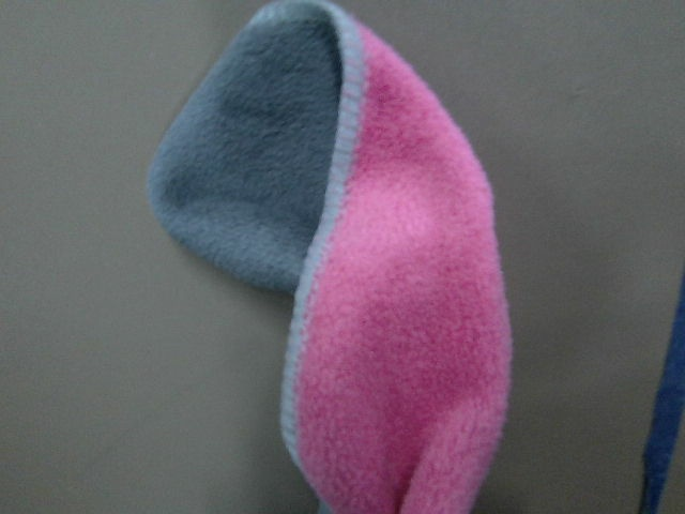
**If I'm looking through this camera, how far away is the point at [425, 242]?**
13.6 cm

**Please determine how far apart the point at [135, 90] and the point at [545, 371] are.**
18.3 cm

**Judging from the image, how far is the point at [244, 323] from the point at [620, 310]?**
13.9 cm

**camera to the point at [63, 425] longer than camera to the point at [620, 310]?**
Yes

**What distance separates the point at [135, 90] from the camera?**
18.2 cm

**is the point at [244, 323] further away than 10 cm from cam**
Yes

